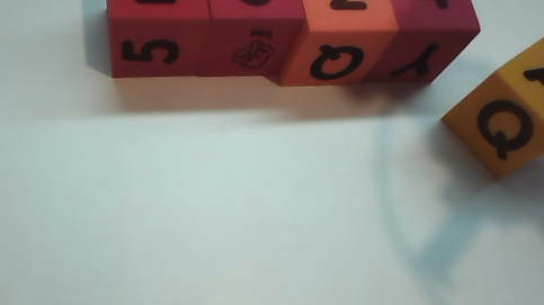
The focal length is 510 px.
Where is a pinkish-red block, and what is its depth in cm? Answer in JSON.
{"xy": [158, 8], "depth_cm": 25.6}
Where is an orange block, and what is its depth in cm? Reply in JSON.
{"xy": [350, 27], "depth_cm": 26.9}
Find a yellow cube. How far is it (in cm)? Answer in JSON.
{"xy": [500, 120], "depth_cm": 28.3}
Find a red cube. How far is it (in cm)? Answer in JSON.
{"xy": [435, 16], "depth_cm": 28.0}
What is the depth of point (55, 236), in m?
0.26
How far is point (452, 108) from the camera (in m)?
0.31
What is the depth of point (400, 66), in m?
0.31
